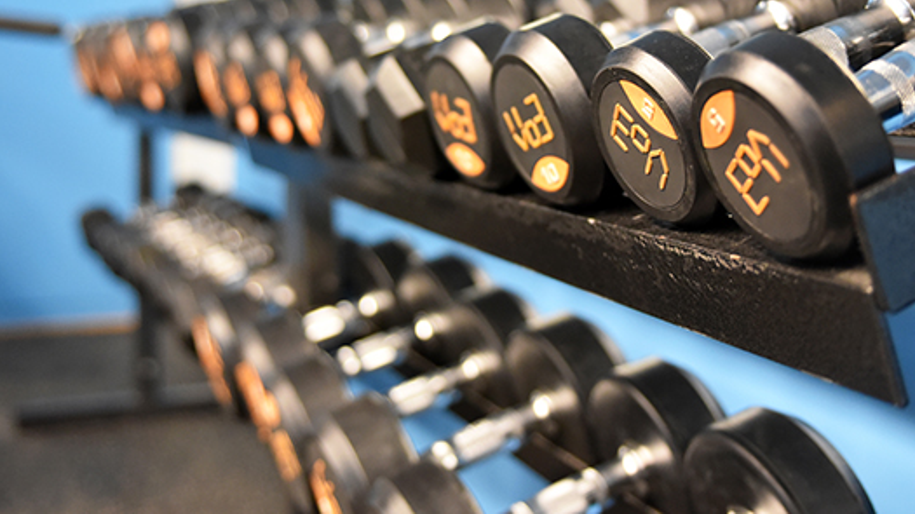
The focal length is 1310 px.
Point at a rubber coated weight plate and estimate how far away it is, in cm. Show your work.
Position in the image: (788, 143)
Endpoints: (746, 42), (833, 255)
Apparent size = √((833 - 746)² + (255 - 42)²) = 230 px
Physical size ≈ 11.7 cm
Distance from the camera = focal length · physical size / apparent size = 1310 · 11.7 / 230 = 66.6 cm
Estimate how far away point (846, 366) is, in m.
0.671
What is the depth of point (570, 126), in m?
0.820
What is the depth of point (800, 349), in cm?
69.4
